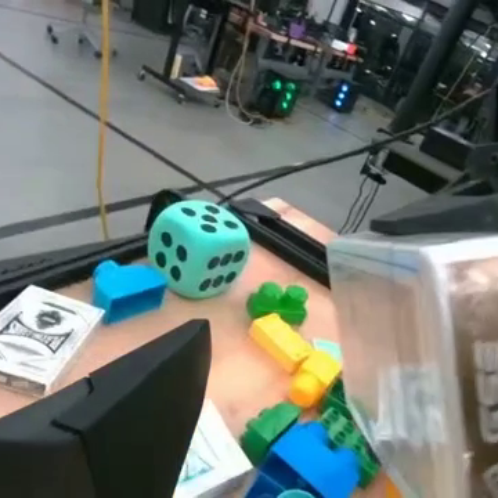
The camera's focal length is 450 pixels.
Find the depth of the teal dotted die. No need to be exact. ~447 millimetres.
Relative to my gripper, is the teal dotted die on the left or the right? Left.
